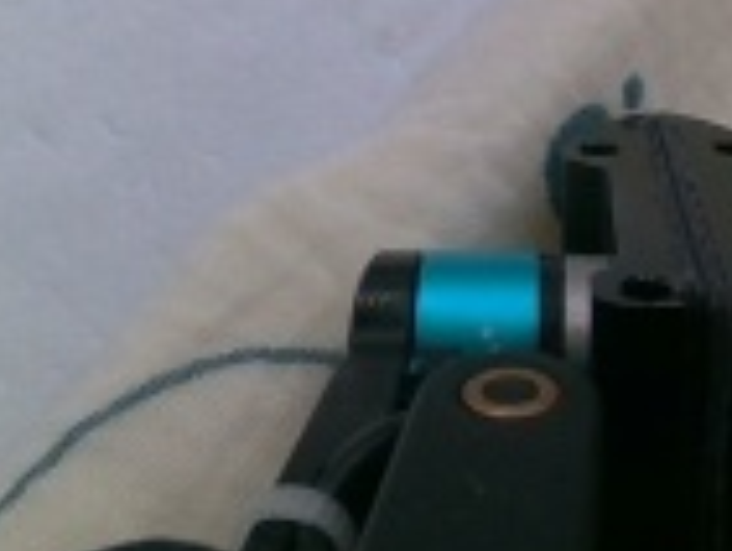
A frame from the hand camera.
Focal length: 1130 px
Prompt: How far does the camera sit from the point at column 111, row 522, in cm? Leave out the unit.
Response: 9.5

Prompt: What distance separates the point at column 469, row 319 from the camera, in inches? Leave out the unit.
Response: 3.1

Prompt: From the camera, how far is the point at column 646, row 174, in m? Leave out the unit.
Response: 0.088

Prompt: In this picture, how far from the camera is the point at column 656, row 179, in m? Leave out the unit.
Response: 0.088

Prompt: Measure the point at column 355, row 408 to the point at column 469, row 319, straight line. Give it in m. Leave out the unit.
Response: 0.010

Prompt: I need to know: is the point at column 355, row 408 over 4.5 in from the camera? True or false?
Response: false

